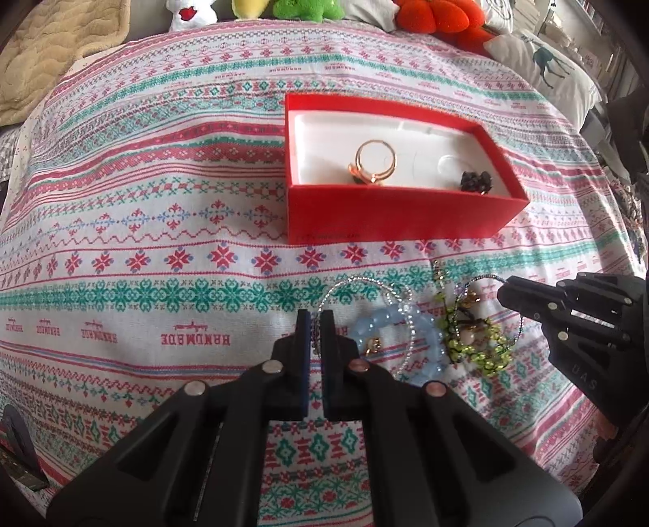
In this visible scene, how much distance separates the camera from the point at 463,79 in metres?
0.299

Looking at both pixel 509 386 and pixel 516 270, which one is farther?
pixel 516 270

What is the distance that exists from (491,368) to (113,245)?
0.273 m

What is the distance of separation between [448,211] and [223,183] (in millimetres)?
157

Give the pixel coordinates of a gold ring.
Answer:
[375,161]

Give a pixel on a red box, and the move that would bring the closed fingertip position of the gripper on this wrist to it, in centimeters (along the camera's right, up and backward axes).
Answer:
(405,214), offset (5.5, 6.0, -1.0)

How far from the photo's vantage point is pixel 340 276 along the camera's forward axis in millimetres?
155

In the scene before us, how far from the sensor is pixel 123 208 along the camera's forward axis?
0.459 feet

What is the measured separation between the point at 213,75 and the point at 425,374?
38.2 centimetres

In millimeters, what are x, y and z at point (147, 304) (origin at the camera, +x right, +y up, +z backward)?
(-95, -28, -118)

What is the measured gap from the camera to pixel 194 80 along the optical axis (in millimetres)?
237

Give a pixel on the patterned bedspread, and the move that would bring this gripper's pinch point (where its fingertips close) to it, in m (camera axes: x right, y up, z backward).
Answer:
(162, 243), offset (-0.095, 0.043, -0.006)

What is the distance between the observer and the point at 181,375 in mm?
112

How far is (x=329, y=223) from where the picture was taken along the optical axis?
14.3cm

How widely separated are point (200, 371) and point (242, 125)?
0.637ft

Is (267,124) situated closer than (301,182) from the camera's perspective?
No

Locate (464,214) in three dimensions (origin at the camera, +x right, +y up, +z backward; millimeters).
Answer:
(101, 28, -144)

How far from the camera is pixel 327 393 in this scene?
0.069 metres

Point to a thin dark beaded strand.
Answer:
[482, 277]

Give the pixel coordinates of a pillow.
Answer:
(544,68)

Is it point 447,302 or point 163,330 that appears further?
point 447,302

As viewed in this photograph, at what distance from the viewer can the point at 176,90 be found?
19.9cm
